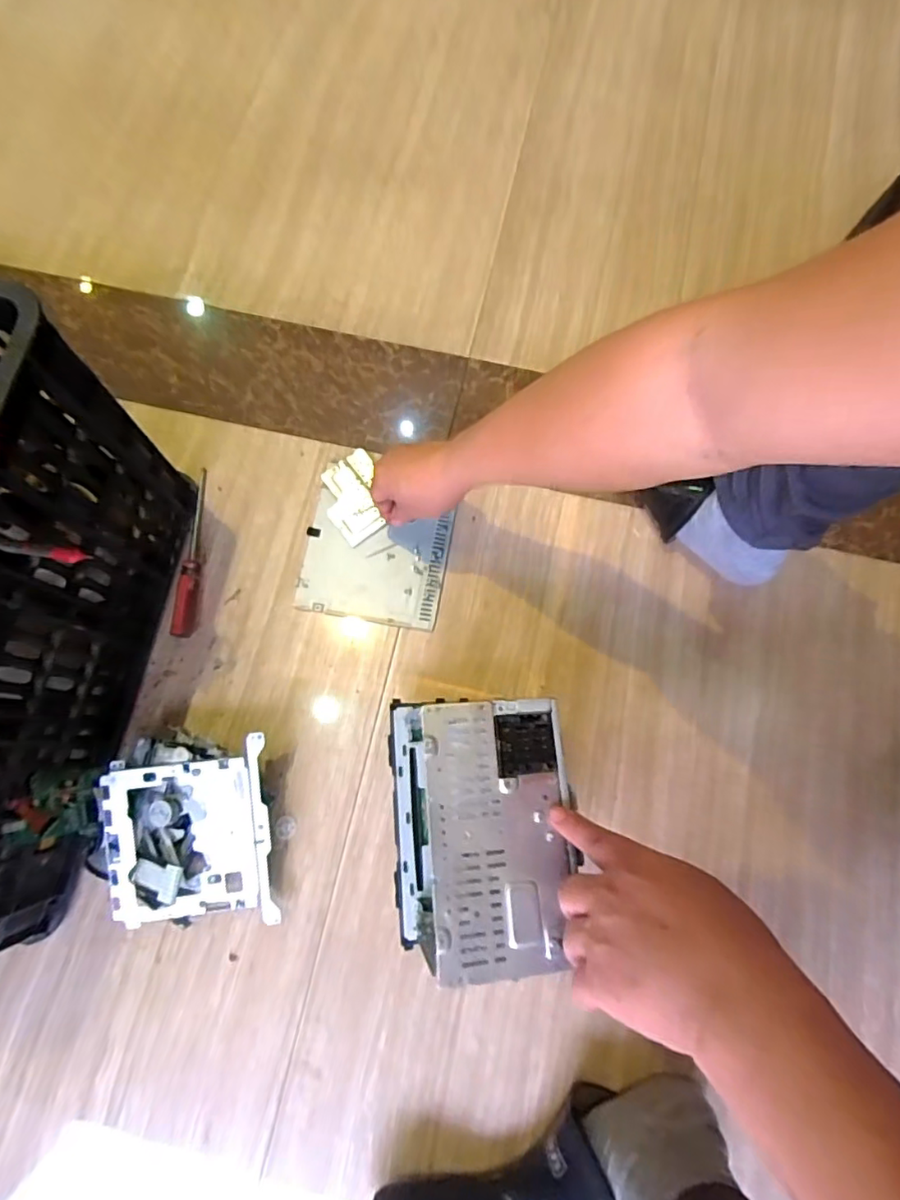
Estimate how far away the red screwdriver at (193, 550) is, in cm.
63.3
